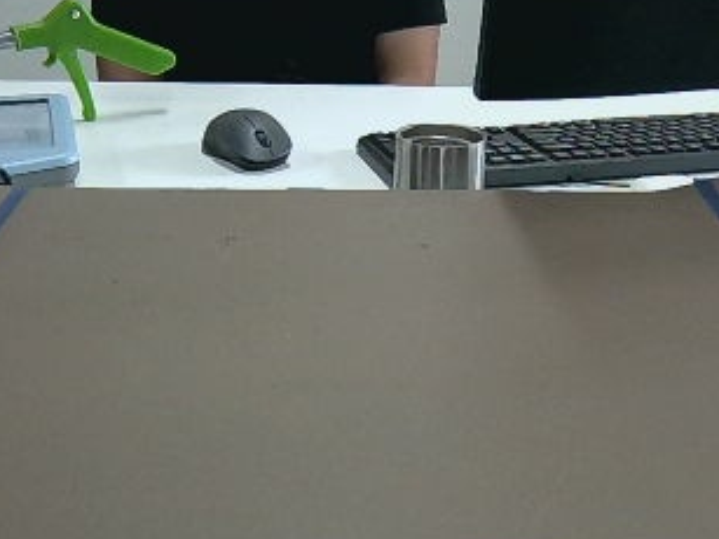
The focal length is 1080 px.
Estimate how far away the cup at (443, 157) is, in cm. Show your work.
Physical size ≈ 5.7 cm
Endpoints: (394, 157), (483, 157)
Size in pixels = 483 - 394 = 89 px
Distance = focal length × physical size / size in pixels = 1080 × 5.7 / 89 = 69.2 cm
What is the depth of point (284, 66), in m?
1.46
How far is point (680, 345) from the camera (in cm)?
46.9
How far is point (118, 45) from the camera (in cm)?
110.1
